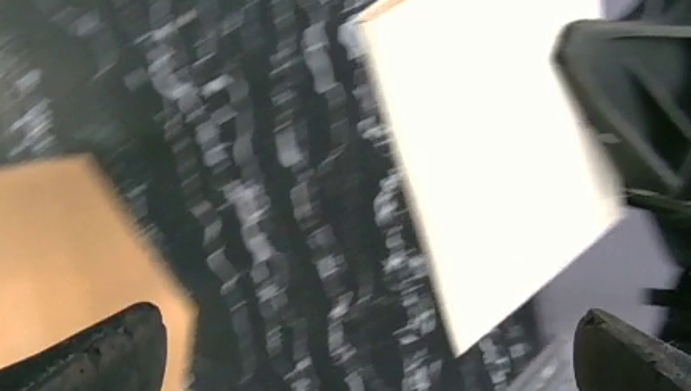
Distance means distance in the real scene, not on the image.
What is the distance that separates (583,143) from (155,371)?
0.168m

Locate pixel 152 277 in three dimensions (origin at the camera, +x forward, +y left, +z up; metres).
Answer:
(0.441, 0.122, -0.052)

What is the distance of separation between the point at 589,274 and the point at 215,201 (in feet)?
1.722

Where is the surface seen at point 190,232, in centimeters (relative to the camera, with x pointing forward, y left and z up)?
(46.6, 10.3, -2.5)

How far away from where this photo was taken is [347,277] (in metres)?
0.583

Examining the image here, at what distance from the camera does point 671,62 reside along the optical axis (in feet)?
0.821

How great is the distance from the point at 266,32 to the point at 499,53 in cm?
35.1

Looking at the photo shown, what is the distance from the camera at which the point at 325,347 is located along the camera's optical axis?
55.9 cm

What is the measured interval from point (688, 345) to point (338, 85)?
0.346 metres

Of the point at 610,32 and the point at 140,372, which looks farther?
the point at 610,32

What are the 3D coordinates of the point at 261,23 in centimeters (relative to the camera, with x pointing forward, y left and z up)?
(52.2, 6.1, 12.8)

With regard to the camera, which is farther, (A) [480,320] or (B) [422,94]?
(A) [480,320]

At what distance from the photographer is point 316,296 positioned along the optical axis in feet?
1.814

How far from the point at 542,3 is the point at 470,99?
37 millimetres

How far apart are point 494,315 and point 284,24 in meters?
0.360

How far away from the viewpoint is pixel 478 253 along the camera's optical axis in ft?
0.739

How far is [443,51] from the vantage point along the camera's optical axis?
186 millimetres

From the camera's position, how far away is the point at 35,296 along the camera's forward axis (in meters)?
0.385

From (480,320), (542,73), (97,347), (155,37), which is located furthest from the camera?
(155,37)

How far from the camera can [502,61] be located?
0.202 metres

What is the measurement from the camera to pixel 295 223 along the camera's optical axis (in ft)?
1.772

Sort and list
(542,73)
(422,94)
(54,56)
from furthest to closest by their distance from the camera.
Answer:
(54,56) → (542,73) → (422,94)
